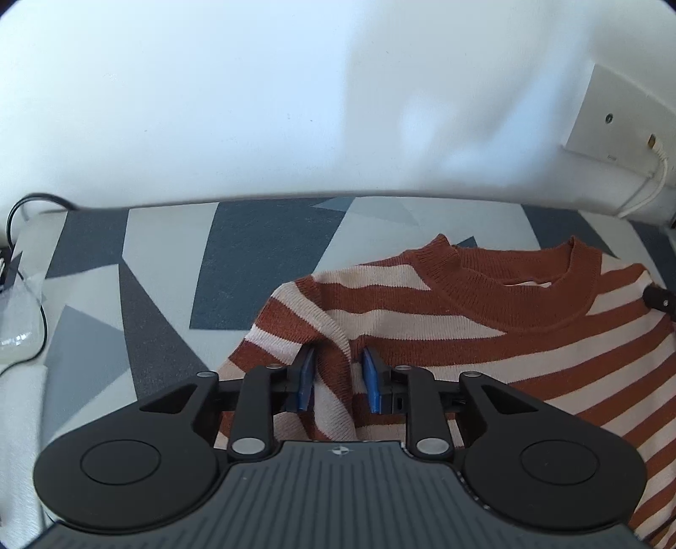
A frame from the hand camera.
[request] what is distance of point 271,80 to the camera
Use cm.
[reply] 17.8 centimetres.
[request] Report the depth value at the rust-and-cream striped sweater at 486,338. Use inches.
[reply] 6.5 inches.
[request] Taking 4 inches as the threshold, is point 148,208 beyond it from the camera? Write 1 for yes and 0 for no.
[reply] 1
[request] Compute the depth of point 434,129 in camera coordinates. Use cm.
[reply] 20.9 centimetres.
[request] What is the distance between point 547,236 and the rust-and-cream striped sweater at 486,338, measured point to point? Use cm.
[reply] 14.2 centimetres.
